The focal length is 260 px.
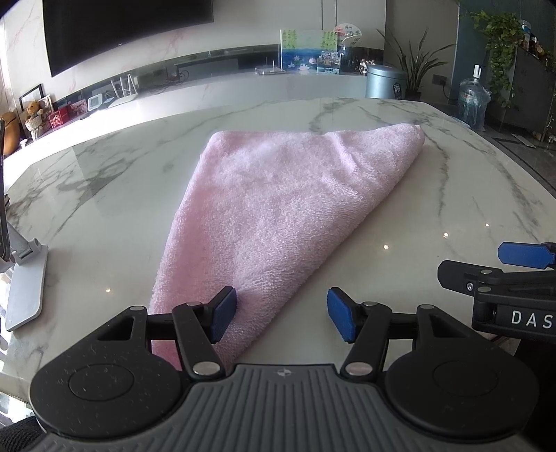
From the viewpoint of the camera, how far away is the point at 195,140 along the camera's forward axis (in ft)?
1.214

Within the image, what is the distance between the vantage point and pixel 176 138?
0.384 metres

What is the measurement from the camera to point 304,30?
1.247 meters

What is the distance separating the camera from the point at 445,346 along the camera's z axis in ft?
0.200

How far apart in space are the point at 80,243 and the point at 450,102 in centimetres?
256.7

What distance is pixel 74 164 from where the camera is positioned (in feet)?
1.198

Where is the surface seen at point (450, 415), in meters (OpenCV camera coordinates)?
(0.036, 0.039, 0.036)

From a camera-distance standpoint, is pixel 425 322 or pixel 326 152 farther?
pixel 326 152

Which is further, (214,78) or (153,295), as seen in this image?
(214,78)

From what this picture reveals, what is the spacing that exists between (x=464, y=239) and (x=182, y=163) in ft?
1.108

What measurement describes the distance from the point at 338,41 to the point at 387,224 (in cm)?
166.0

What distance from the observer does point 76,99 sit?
1.213 m

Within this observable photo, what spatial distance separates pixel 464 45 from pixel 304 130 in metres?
2.260

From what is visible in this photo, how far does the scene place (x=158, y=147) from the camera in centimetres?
36.3

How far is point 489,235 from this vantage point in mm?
203

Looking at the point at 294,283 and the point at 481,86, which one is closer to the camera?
the point at 294,283

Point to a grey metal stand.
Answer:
(24, 278)

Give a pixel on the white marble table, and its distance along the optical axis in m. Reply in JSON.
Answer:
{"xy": [434, 216], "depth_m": 0.226}

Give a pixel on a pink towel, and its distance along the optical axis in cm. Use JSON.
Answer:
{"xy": [274, 208], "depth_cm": 20.1}

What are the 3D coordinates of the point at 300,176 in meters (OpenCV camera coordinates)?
(0.017, -0.051, 0.236)
